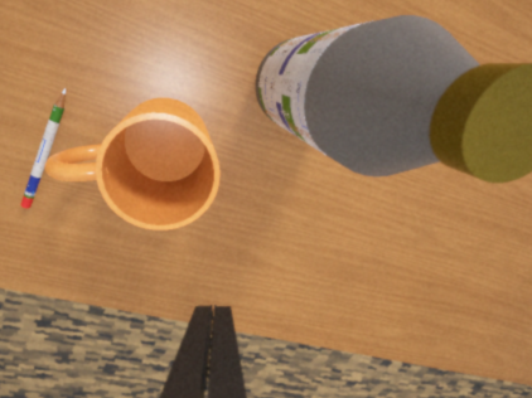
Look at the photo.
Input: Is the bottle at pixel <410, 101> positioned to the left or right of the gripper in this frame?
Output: right
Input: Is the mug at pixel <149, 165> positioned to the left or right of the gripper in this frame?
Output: left
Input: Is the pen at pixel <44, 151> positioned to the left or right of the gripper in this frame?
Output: left
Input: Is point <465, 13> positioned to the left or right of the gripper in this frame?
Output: right
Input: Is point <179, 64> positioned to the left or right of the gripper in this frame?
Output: left
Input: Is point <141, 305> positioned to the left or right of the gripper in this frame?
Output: left
